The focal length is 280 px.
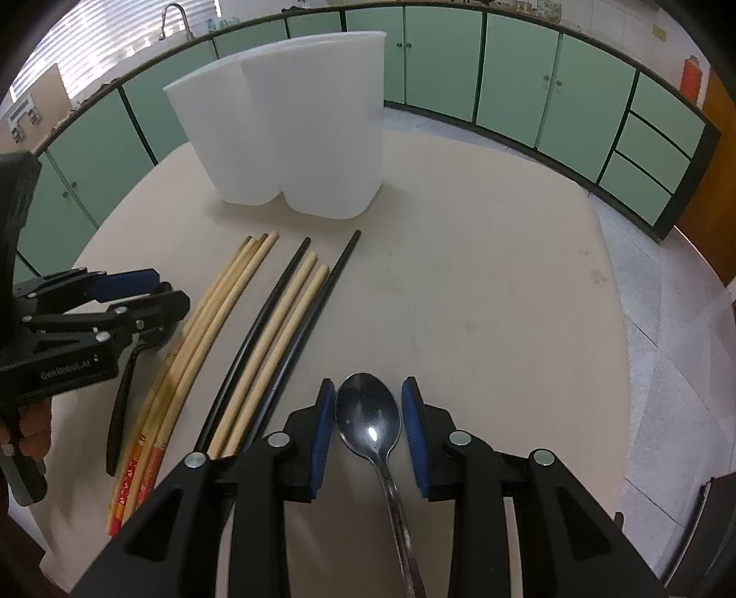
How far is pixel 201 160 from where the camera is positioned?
0.172 meters

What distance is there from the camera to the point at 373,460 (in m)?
0.107

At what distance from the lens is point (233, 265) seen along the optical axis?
0.172 meters

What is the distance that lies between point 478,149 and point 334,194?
0.177 meters

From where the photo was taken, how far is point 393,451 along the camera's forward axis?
0.114 meters

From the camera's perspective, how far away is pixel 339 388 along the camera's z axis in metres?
0.125

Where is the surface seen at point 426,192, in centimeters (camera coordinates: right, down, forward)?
(4.5, -9.3, 20.0)

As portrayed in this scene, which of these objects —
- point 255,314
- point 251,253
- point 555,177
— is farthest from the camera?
point 555,177

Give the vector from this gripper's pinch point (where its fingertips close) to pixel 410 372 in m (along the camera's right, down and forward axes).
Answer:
(0.019, -0.008, 0.003)

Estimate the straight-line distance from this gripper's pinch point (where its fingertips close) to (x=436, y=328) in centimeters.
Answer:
4.7

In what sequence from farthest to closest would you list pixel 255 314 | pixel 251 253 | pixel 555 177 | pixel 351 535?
pixel 555 177 → pixel 251 253 → pixel 255 314 → pixel 351 535

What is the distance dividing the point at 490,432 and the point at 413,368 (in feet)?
0.161

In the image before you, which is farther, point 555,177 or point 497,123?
point 497,123

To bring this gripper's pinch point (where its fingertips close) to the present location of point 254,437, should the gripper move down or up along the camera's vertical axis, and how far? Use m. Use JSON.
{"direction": "down", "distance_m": 0.023}

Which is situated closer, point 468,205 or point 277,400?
point 277,400

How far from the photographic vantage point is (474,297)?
0.151 meters

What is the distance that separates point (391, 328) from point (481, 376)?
0.171 ft

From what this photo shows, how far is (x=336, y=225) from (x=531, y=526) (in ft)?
0.628

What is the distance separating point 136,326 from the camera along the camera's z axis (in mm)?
108

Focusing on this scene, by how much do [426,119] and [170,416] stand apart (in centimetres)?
179.4

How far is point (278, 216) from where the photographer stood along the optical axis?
197 mm

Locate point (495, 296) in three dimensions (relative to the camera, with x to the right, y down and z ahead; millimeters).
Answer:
(73, -9, 150)

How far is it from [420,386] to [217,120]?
7.83 inches

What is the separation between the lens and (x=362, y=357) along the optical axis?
0.138 metres

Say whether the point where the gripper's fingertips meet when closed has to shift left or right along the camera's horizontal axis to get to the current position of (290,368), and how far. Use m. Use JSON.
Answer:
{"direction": "left", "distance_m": 0.040}

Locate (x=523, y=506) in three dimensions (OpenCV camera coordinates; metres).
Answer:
(0.045, 0.056, 0.058)

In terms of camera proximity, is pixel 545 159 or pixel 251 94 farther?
pixel 545 159
